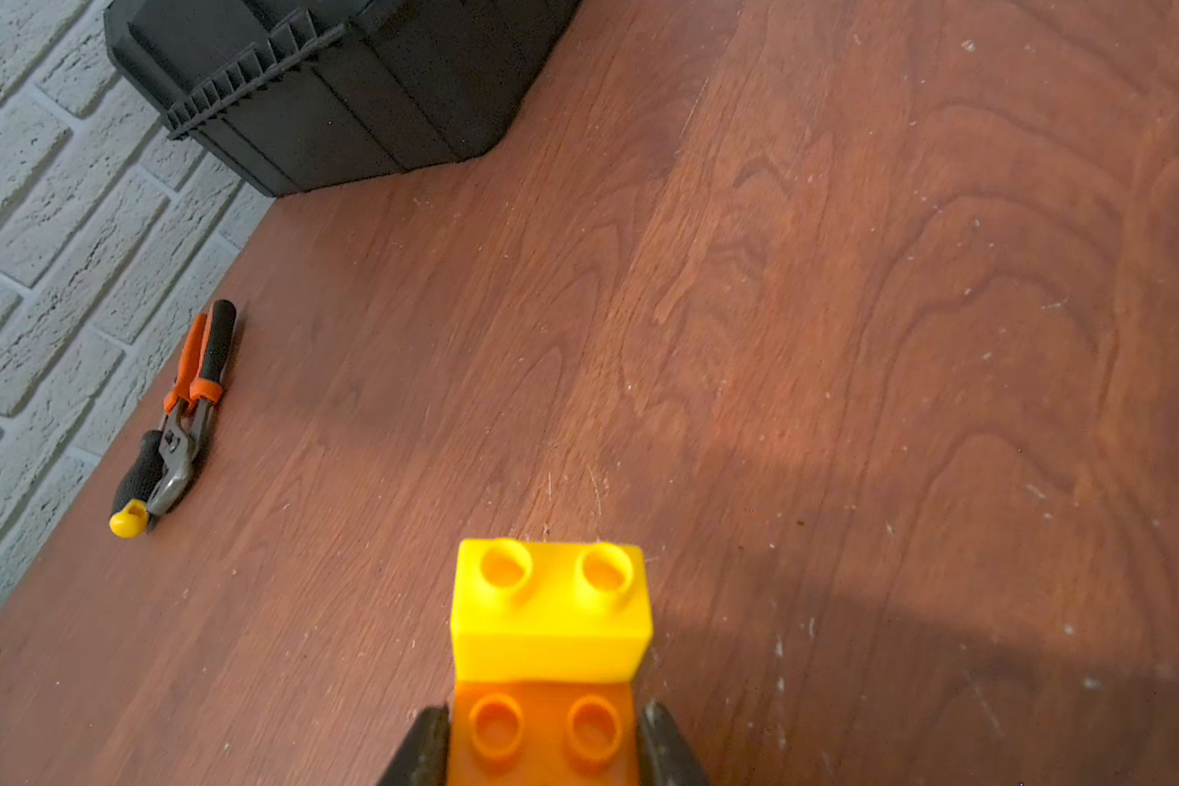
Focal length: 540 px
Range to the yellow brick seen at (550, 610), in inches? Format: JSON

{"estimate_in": 3}

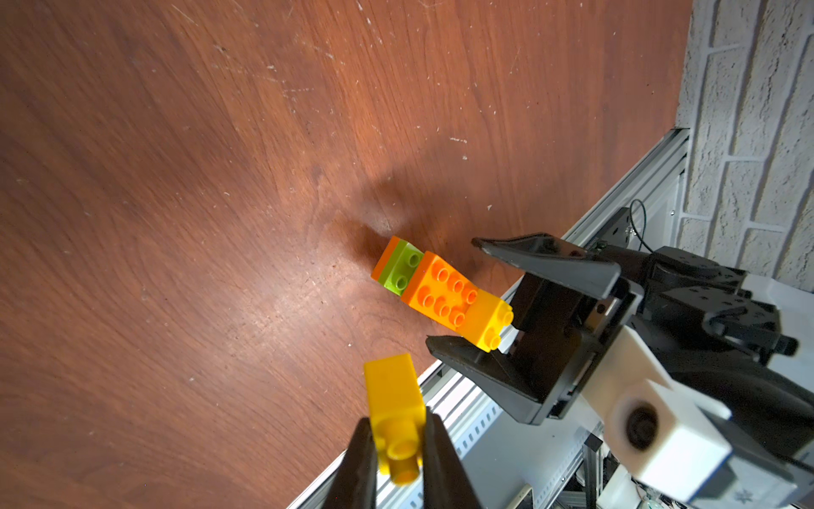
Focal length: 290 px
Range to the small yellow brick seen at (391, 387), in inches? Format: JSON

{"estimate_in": 3}

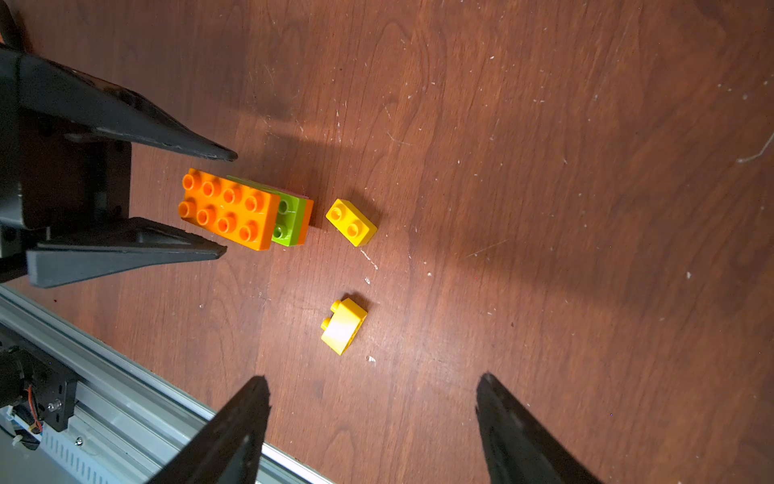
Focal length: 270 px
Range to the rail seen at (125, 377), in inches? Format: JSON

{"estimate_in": 12}

